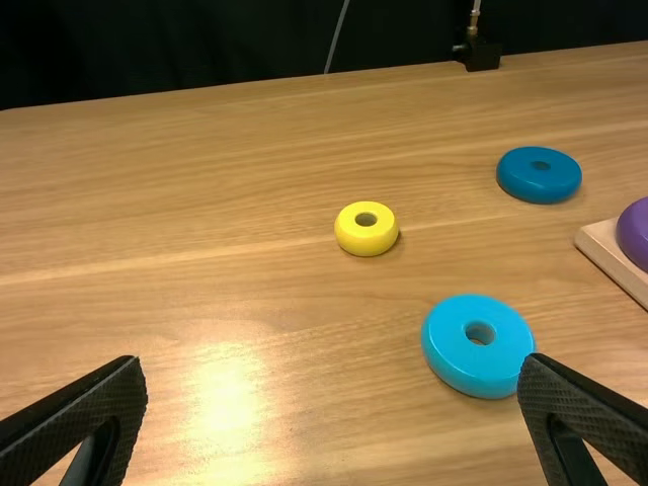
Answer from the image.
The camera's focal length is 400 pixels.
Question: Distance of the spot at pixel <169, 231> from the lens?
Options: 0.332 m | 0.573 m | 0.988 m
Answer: 0.332 m

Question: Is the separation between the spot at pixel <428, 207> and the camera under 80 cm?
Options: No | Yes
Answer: Yes

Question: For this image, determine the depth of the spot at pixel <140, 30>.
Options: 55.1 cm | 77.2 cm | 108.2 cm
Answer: 55.1 cm

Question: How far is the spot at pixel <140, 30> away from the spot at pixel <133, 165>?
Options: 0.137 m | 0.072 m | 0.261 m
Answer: 0.261 m

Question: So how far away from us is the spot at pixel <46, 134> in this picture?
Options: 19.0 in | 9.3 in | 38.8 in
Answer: 19.0 in

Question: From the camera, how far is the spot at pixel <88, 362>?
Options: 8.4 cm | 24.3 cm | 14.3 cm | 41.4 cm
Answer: 24.3 cm

